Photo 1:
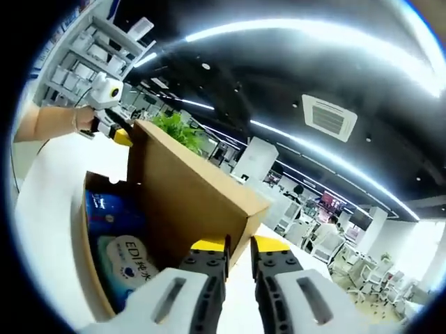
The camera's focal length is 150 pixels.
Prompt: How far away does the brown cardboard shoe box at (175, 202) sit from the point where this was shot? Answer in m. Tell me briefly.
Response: The depth is 0.19 meters.

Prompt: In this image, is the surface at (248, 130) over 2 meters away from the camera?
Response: Yes.

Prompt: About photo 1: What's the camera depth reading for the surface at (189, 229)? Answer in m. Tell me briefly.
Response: Maybe 0.17 meters.

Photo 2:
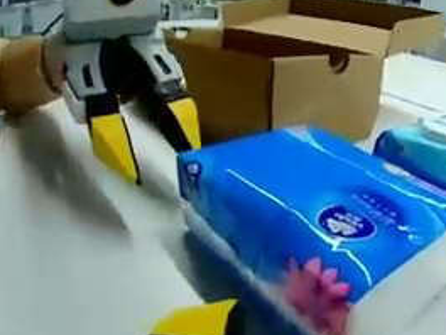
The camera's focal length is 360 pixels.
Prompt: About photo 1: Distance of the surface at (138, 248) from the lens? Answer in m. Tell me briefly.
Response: The depth is 0.17 meters.

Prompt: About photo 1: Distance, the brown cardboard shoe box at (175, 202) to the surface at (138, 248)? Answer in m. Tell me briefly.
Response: Roughly 0.11 meters in a straight line.

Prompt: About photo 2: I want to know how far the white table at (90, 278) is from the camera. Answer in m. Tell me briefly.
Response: Maybe 0.18 meters.

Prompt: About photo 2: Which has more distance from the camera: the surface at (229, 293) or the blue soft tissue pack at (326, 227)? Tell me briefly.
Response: The surface at (229, 293).

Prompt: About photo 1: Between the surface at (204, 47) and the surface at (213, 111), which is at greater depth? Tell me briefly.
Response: The surface at (213, 111) is the farther one.

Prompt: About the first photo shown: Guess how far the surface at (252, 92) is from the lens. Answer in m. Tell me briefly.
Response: It's roughly 2.96 meters from the lens.

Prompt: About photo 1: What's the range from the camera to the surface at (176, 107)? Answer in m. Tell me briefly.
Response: I'd say 5.20 meters.

